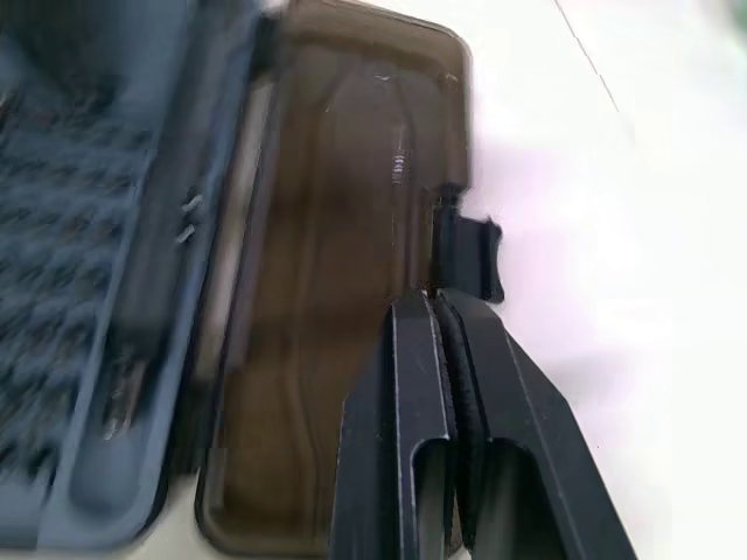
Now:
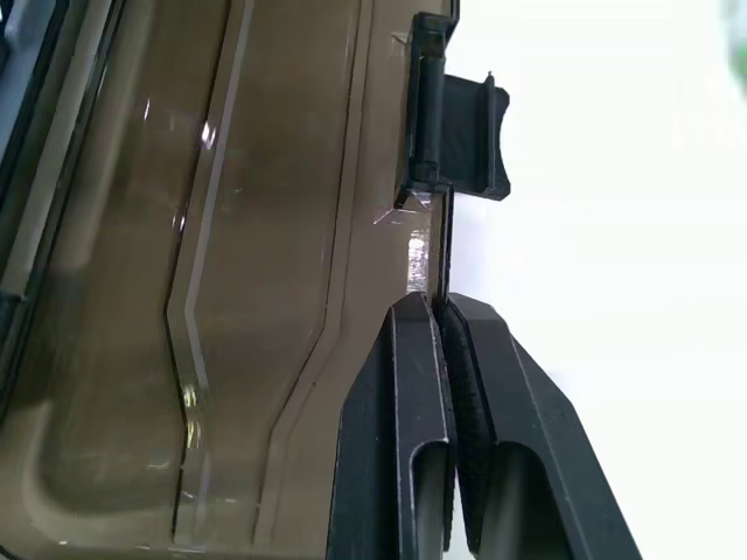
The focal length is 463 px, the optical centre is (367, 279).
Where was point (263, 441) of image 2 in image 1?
hidden
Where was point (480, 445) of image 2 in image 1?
on the gripper
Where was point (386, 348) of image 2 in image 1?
on the gripper
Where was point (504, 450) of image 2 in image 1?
on the gripper
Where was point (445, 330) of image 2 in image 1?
on the gripper
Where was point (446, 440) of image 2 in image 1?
on the gripper
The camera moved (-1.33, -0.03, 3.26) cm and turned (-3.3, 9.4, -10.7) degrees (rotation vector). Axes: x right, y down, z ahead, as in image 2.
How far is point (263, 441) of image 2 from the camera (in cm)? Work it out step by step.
Match in image 1: hidden, so can't triangulate
Estimated depth ≈ 11.0 cm
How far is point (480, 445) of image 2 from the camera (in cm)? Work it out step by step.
Match in image 1: it moves with the camera, so can't triangulate
Estimated depth ≈ 6.2 cm
